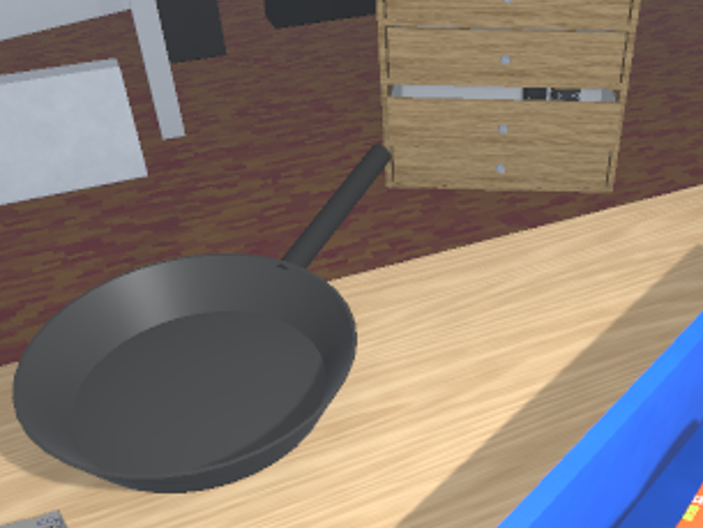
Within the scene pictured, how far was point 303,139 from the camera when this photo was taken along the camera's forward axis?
2.802 meters

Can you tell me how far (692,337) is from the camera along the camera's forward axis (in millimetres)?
470

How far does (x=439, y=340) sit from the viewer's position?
0.667 m

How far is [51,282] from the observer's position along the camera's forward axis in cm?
223.1

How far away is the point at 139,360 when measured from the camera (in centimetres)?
66.9

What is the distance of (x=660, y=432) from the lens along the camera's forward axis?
1.591 feet

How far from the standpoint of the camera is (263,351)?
666 mm

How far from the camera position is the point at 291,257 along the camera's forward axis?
0.697 m

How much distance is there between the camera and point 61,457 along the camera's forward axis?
21.17 inches
